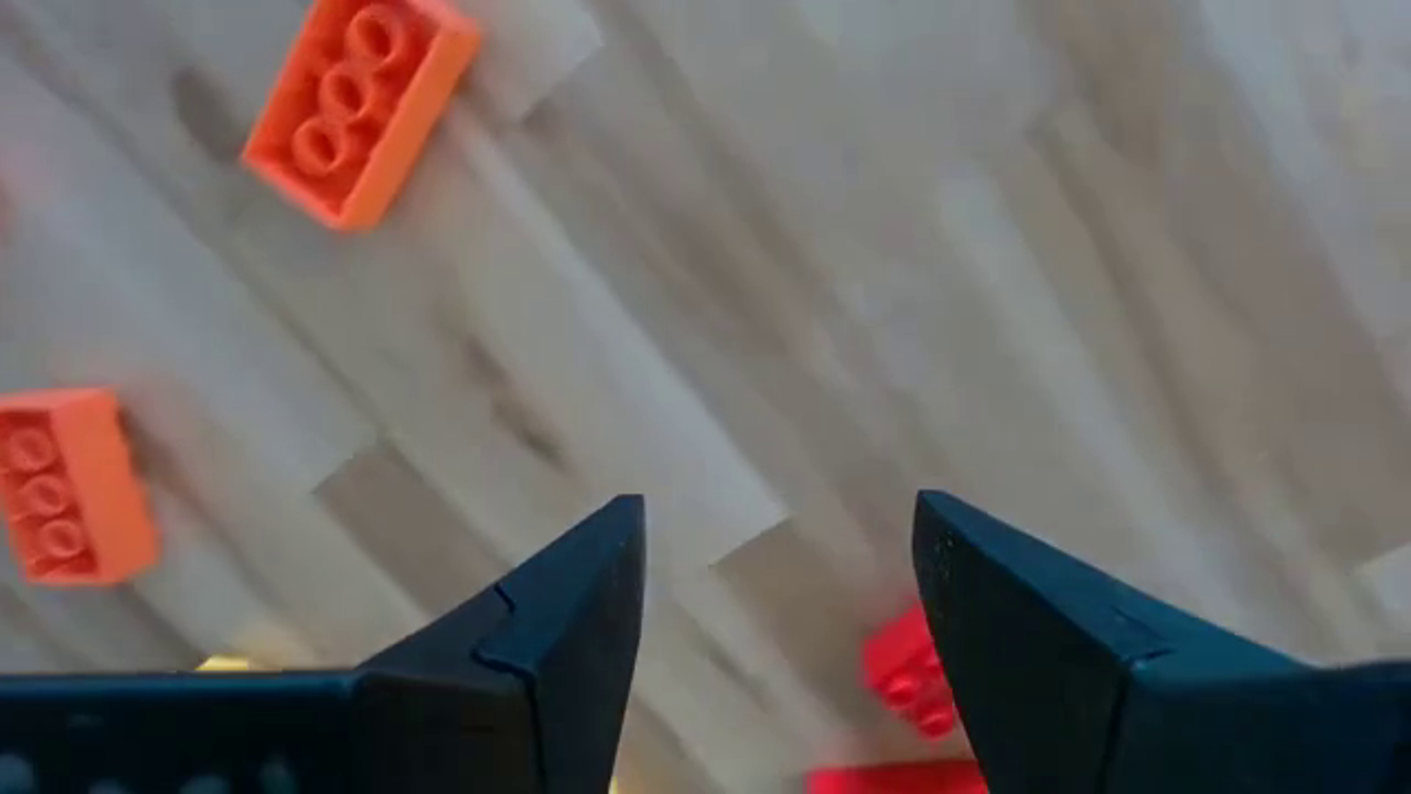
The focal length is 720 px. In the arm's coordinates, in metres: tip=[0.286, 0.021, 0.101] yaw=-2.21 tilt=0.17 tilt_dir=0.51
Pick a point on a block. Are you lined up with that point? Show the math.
Block: at (71, 492)
Going straight down, the gripper lands at: (811, 353)
Gap right in the picture ≈ -0.236 m
Gap up in the picture ≈ -0.047 m
Picture right, in the arm's axes = (cos(yaw), sin(yaw)) = (cos(-2.21), sin(-2.21)) = (-0.597, -0.803)
Picture up, in the arm's axes = (-sin(yaw), cos(yaw)) = (0.803, -0.597)
Move = gap right × picture right + gap up × picture up = -0.236 × (-0.597, -0.803) + (-0.047) × (0.803, -0.597) = (0.103, 0.218) m
New position = tip + move = (0.286, 0.021) + (0.103, 0.218) = (0.389, 0.239) m
Length of the move = √(0.103² + 0.218²) = 0.241 m
Lined up (within 0.02 m)? 0.241 ≥ 0.02, so no
